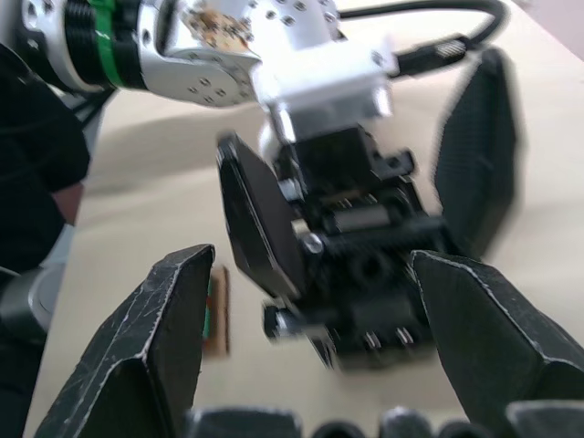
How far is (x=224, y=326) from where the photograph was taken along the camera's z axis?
7.13 inches

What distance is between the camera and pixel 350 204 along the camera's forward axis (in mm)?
141

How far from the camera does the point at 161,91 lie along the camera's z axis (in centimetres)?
23.0

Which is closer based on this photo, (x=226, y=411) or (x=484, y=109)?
(x=226, y=411)

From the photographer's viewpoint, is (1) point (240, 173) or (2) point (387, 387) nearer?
(1) point (240, 173)

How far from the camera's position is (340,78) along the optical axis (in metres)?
0.114

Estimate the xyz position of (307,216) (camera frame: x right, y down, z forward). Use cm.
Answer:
(0.4, -0.1, 14.4)

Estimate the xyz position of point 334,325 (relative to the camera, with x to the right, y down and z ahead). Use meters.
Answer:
(0.013, 0.038, 0.128)

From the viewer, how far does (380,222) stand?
0.133 m

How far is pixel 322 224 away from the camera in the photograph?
0.454 feet

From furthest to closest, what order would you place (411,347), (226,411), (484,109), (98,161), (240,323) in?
1. (98,161)
2. (240,323)
3. (411,347)
4. (484,109)
5. (226,411)

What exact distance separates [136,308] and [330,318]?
0.075 m

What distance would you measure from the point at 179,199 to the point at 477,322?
8.21 inches

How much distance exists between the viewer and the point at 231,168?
0.089 meters

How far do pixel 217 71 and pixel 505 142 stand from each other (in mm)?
174

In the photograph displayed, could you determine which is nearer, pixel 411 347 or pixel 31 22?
pixel 411 347

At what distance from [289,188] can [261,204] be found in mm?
58

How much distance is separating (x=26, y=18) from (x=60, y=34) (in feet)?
0.078

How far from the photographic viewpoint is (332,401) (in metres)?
0.154

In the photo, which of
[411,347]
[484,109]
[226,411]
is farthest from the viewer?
[411,347]

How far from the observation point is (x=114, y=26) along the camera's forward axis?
0.204 meters

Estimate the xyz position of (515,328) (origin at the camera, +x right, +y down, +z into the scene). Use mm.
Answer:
(38, 19, 63)

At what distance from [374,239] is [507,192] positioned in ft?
0.178
